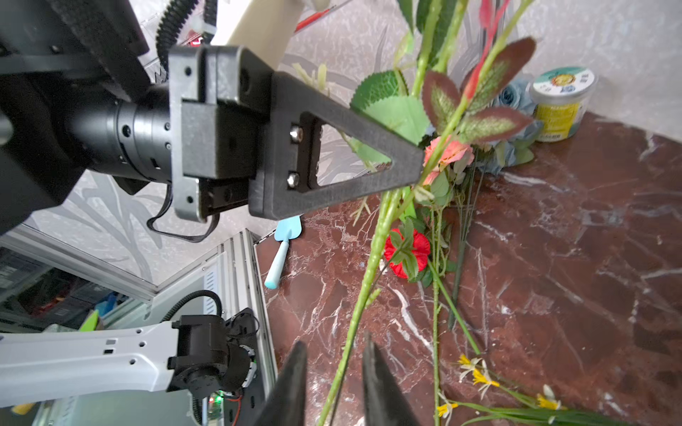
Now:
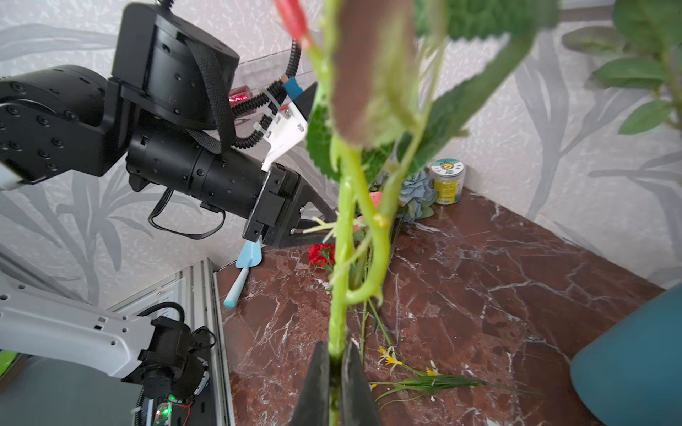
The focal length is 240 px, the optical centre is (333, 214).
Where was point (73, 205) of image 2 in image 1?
[97, 188]
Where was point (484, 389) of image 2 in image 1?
out of view
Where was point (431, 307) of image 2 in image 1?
[538, 299]
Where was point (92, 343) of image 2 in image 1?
[108, 369]
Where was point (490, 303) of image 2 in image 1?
[646, 298]
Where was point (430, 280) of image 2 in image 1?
[533, 259]
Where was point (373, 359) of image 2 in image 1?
[452, 367]
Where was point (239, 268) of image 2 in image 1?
[278, 241]
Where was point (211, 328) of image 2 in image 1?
[255, 309]
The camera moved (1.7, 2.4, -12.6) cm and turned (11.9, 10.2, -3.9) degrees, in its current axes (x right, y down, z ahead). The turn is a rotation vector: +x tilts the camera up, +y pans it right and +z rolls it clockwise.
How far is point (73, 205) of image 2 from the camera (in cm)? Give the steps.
In image 1: (97, 188)
Lens distortion: small
With the camera's turn undone = (97, 188) rotated by (-11.9, -10.2, 3.9) degrees = (-2, 217)
Disparity in x = -2 - 73 = -75 px
Pixels from centre = -2 - 333 = -335 px
Depth = (focal length · move right - pixels from centre · move ahead) / disparity = (240 · 1.7 - (-335) · (-12.6)) / (-75) = (408 - 4221) / (-75) = -3813 / (-75) = 50.8 cm
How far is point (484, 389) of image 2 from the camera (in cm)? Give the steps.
In image 1: out of view, so can't triangulate
Depth by eye ≈ 35.4 cm
